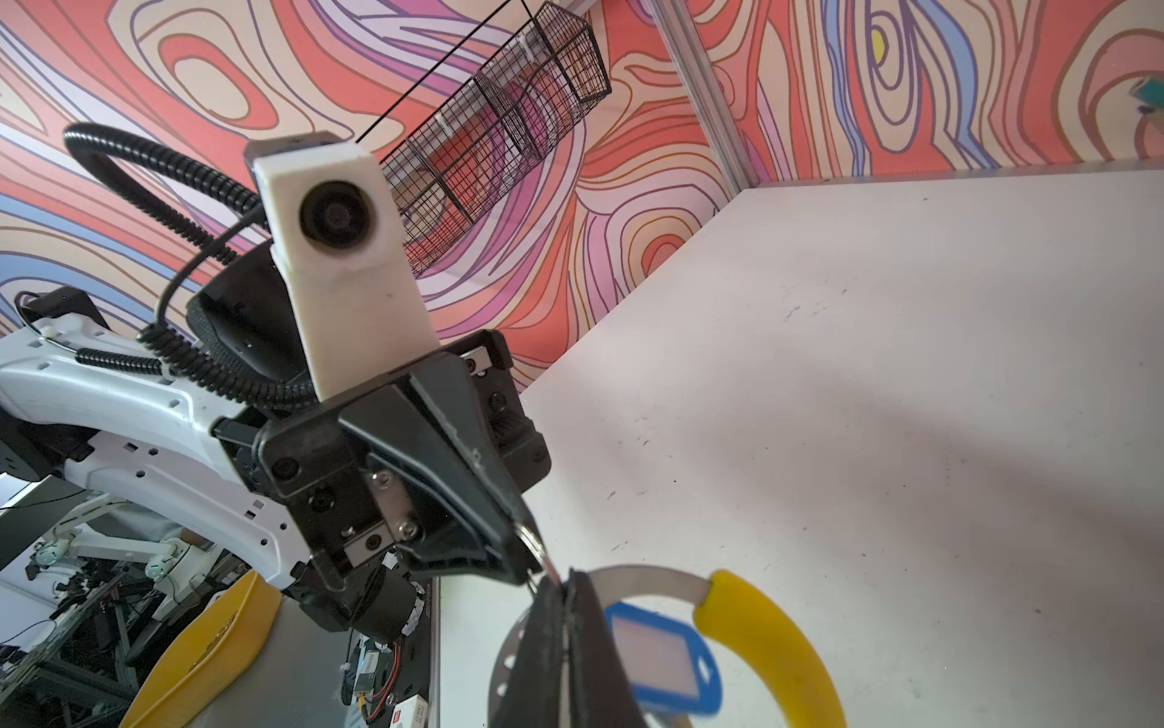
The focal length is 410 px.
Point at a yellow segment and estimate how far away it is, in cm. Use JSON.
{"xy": [741, 620], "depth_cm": 10.3}
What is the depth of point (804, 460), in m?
0.316
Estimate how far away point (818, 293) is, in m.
0.432
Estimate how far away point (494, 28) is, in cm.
57.9
